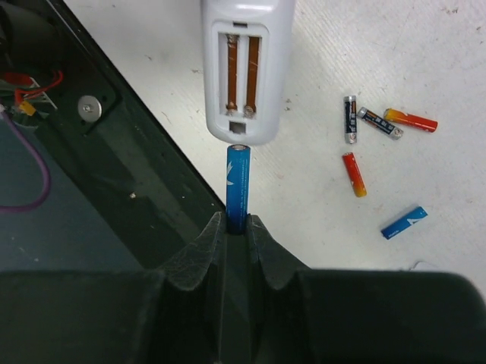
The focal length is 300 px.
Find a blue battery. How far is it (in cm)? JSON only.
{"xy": [238, 153], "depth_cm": 12.7}
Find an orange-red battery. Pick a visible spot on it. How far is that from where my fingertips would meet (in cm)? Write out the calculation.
Where the fingertips would meet: at (235, 218), depth ≈ 14.9 cm
Orange-red battery: at (393, 115), depth ≈ 25.9 cm
Ahead = object depth − fingertip depth = 25.9 − 14.9 = 11.0 cm
Right of the fingertips ≈ 13.6 cm
Down from the fingertips ≈ -7.6 cm
Straight-line distance = √(ahead² + right² + down²) = √(11.0² + 13.6² + (-7.6)²) = 19.1 cm
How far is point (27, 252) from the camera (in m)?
0.409
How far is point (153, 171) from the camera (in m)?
0.337
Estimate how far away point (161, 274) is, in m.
0.035
